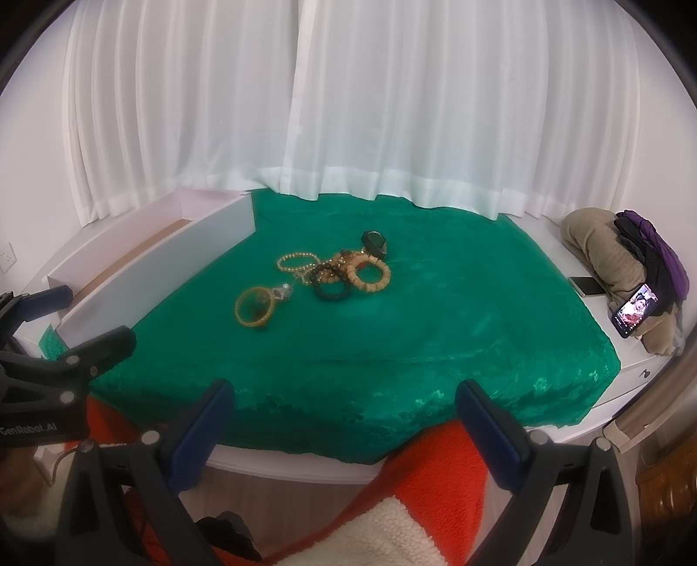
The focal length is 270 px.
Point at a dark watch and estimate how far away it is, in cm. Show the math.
Pixel: (375, 243)
Edges: (361, 237), (386, 249)
Size in pixels = sqrt((386 - 361)**2 + (249 - 237)**2) = 28 px
True size ~ 5.7 cm
Distance from the camera = focal length * true size / size in pixels = 270 * 5.7 / 28 = 55.0 cm
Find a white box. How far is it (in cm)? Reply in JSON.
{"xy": [144, 278], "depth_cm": 36.2}
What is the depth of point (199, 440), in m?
0.070
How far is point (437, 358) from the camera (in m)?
0.335
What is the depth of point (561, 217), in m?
0.817
